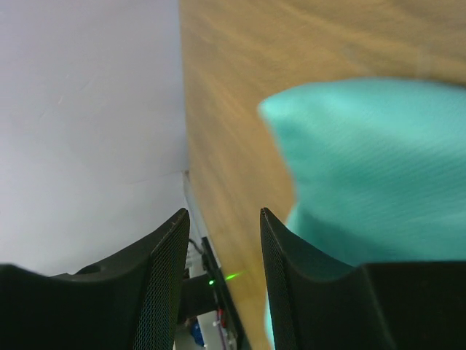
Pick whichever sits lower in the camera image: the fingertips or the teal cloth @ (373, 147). the fingertips
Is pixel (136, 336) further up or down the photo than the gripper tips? down
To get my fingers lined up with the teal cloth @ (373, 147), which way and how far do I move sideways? 0.047 m right
